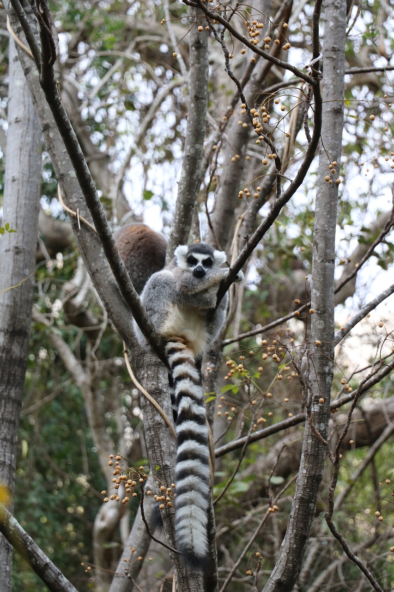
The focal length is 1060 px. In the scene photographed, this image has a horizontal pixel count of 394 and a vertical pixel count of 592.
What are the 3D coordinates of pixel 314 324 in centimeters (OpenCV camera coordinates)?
(66, 16, 593)

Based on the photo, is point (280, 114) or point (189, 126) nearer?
point (189, 126)

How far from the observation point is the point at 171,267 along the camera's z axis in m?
8.62

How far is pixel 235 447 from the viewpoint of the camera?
743 centimetres

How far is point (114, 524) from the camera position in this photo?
15.4m

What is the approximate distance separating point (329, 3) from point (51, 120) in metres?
2.00

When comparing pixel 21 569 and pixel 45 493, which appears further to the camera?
pixel 45 493

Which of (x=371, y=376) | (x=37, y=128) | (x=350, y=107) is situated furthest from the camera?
(x=350, y=107)

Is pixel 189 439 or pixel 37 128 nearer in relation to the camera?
pixel 189 439

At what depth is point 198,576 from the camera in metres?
5.34

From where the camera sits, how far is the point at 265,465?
15.6 m

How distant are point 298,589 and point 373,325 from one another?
269 cm

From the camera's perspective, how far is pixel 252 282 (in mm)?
18078

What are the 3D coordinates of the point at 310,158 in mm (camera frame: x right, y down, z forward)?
(483, -585, 4547)

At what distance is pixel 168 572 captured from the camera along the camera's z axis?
9.97 metres

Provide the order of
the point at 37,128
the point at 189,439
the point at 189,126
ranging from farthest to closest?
the point at 37,128 → the point at 189,126 → the point at 189,439

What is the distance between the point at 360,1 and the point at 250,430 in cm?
403

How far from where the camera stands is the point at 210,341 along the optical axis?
27.7 ft

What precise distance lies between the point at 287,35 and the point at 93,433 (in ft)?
22.2

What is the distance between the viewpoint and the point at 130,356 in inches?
270

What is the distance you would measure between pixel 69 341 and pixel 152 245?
8183 mm

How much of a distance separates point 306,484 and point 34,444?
46.7ft

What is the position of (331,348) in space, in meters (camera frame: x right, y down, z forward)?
(0.74, 0.29, 5.87)
